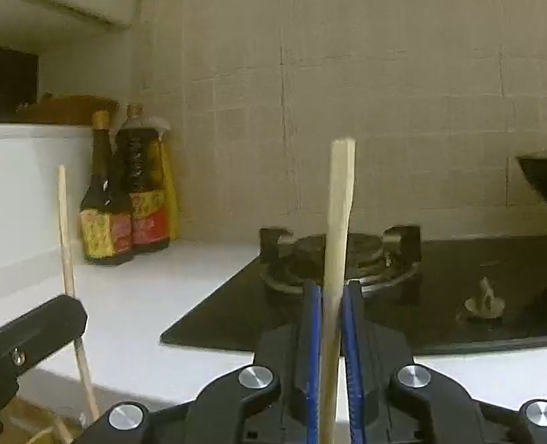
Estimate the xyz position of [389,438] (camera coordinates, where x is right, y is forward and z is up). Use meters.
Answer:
(0.020, 0.066, -0.040)

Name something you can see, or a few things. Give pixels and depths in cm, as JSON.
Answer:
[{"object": "flat wooden utensil handle", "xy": [340, 204], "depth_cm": 13.8}]

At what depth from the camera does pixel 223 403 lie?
73 millimetres

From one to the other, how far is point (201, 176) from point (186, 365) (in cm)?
59.3

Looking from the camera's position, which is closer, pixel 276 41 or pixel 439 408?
pixel 439 408

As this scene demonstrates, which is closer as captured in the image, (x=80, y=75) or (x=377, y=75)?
(x=377, y=75)

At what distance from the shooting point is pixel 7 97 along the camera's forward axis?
2.831ft

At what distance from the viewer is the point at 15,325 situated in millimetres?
128

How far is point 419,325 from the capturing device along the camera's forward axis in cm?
36.4

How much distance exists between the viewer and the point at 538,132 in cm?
67.9

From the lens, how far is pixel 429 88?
0.73 m

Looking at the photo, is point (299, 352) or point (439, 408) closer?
point (439, 408)

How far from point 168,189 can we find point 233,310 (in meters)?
0.45

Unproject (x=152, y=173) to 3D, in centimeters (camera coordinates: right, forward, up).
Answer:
(-23.9, 78.5, 9.2)

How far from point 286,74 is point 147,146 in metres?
0.31

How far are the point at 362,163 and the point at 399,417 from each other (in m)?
0.75

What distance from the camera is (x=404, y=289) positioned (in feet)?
1.54

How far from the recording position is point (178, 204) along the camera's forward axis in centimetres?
91.0
